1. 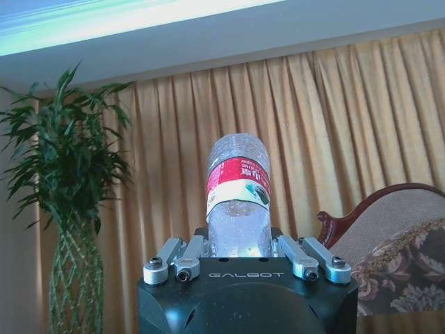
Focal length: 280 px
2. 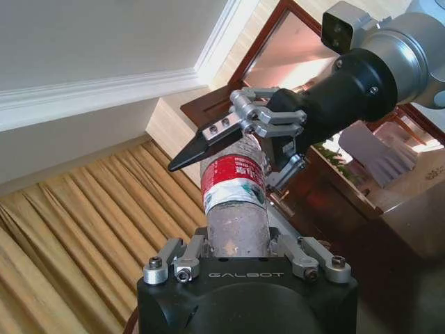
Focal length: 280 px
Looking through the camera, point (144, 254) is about 1.64 meters away.
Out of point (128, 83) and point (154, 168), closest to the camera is point (128, 83).
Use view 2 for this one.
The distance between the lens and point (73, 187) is 1.67 meters.
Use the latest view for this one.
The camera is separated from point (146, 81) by 1.44 meters.
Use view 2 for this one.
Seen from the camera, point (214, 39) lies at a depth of 1.56 meters.
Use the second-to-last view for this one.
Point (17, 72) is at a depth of 2.04 meters.
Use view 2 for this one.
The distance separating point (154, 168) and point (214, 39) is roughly 0.99 meters.
